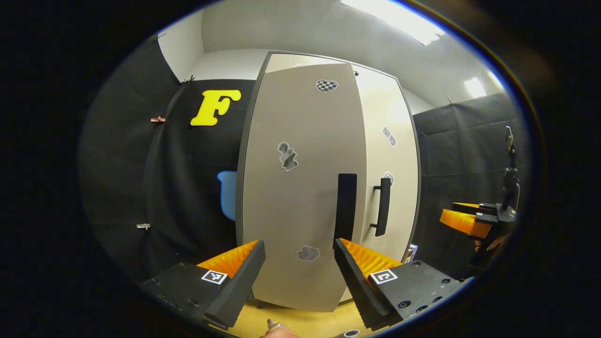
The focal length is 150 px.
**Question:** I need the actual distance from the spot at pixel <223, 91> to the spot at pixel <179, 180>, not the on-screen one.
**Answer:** My estimate is 0.692 m.

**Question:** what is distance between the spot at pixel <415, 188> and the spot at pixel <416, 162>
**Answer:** Roughly 0.094 m.

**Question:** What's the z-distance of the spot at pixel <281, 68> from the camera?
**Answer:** Depth: 0.375 m.

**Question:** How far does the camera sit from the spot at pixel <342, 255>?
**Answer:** Around 0.112 m.

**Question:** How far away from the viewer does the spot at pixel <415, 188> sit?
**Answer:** It's 0.355 m away.

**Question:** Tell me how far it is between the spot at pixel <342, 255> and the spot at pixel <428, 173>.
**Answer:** It comes to 1.218 m.

